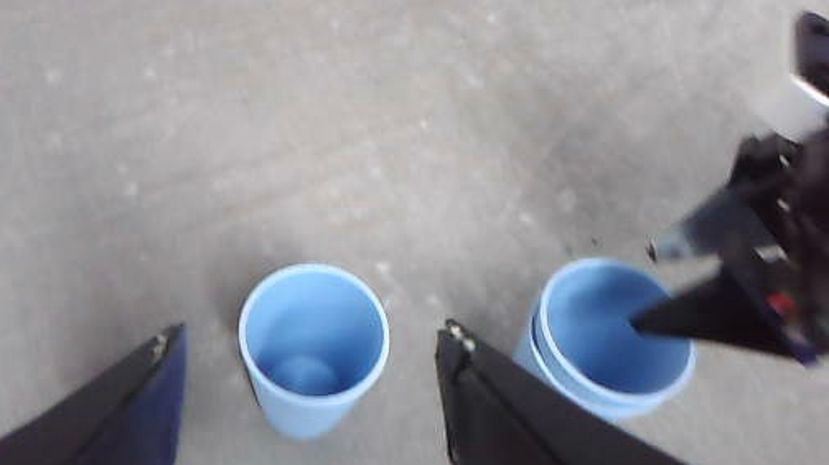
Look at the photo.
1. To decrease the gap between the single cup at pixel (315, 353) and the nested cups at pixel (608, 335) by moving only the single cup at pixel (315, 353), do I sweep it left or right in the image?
Right.
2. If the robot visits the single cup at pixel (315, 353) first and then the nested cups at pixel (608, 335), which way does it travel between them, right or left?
Right.
